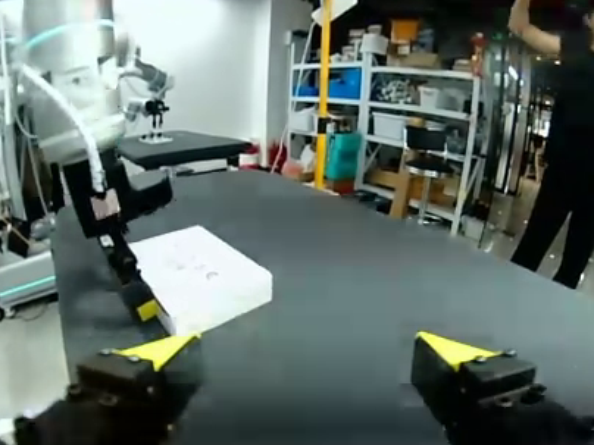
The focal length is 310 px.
Input: Which is farther from the spot the photo was taken from, the surface at column 259, row 409 or the surface at column 428, row 47? Reply in plain English.
Output: That would be the surface at column 428, row 47.
Input: Quick one: depth of the surface at column 212, row 27 (metres)? Reply in plain English.
Output: Around 2.95 meters.
Input: Give me the range from the camera to the surface at column 146, row 52. (Unit: metres) Reply in plain English.
Output: The camera is 2.62 meters from the surface at column 146, row 52.
Input: Am I right that the surface at column 277, row 163 is closer to the camera than the surface at column 525, row 307, or not? Write 1 for yes and 0 for no.
Output: 0
Input: depth from camera for the surface at column 88, row 317
(Unit: metres) Reply in plain English.
Output: Depth: 0.33 meters.
Input: Estimate the true distance between the surface at column 277, row 163 and the surface at column 212, row 27. (Unit: metres) Reply in plain English.
Output: Somewhere around 1.93 meters.
Input: Taking depth into account, what's the distance between the surface at column 88, row 317 and the surface at column 259, row 409 (metres)? Reply in plain English.
Output: I get 0.26 meters.
